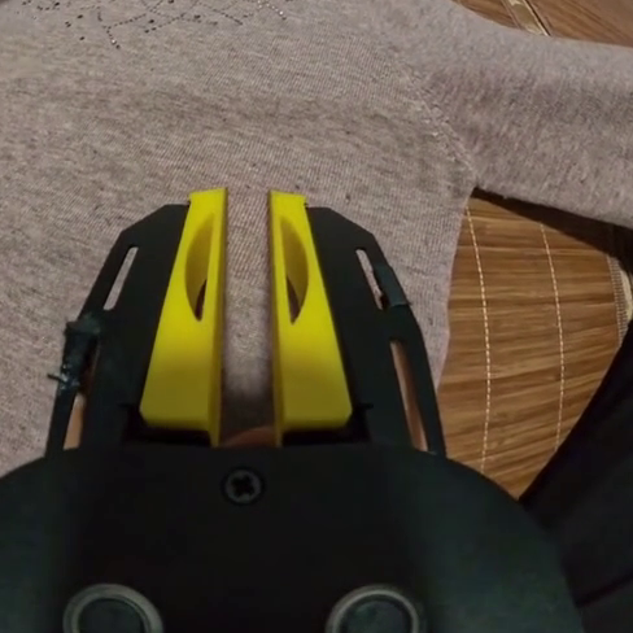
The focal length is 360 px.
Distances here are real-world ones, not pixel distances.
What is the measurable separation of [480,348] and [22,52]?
12.29 inches

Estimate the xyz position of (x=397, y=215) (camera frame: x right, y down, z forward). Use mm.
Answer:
(41, -47, 173)

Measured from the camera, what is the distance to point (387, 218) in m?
0.17

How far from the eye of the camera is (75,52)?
0.456ft

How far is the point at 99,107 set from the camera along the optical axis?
0.464 ft

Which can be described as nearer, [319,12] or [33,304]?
[33,304]

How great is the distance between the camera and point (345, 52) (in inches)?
7.15

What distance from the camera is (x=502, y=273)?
0.19 metres

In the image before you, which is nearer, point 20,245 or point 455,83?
point 20,245

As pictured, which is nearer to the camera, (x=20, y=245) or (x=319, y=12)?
(x=20, y=245)

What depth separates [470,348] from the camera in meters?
0.18

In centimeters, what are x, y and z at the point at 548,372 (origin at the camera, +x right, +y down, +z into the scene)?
(13.0, 3.8, 19.0)

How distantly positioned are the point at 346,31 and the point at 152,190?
163 millimetres

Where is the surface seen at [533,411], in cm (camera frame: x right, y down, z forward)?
(11.8, 5.7, 18.5)

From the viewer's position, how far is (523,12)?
0.836 ft

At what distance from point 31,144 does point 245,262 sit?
0.419ft

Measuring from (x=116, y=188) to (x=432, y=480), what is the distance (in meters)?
0.16

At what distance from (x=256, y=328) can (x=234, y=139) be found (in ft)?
0.30

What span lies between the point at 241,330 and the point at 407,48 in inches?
8.13

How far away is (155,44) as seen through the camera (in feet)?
0.50

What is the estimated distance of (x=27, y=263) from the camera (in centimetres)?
12.7
